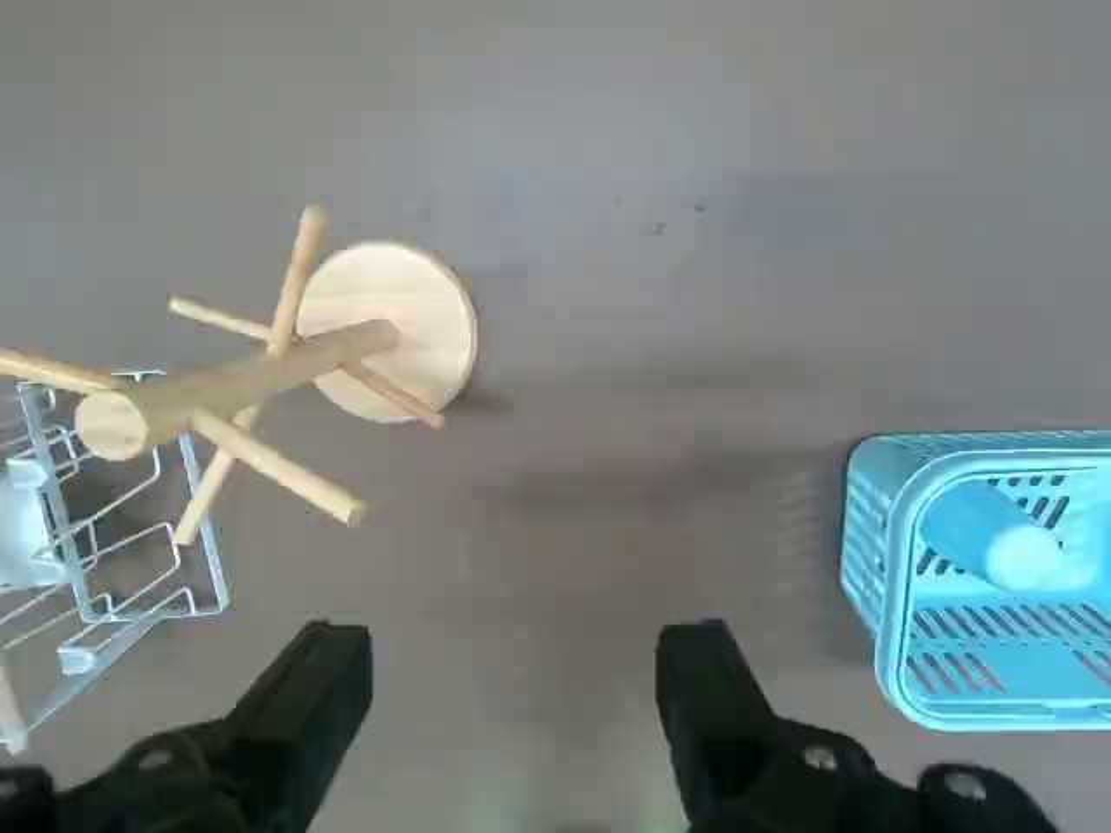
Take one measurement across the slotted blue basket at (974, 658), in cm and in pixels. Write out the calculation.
Actual span ≈ 23.0 cm
Opposite edges: (975, 434), (975, 729)
Span in pixels = 729 − 434 = 295 px
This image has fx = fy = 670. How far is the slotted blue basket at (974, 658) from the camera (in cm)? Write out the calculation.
Depth = focal length × actual span ÷ span in pixels = 670 × 23.0 ÷ 295 = 52.2 cm
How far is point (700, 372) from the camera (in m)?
0.564
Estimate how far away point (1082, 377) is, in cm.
55.9
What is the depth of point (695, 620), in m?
0.619
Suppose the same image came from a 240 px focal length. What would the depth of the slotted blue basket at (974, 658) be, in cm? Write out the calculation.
Depth = focal length × actual span ÷ span in pixels = 240 × 23.0 ÷ 295 = 18.7 cm
